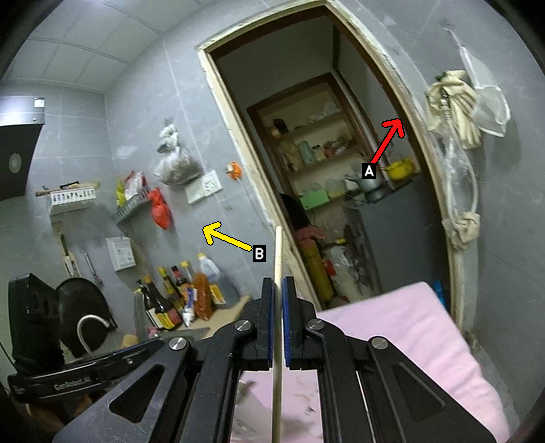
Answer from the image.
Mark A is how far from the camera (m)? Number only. 0.998
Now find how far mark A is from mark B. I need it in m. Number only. 1.263
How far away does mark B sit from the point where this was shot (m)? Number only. 0.866
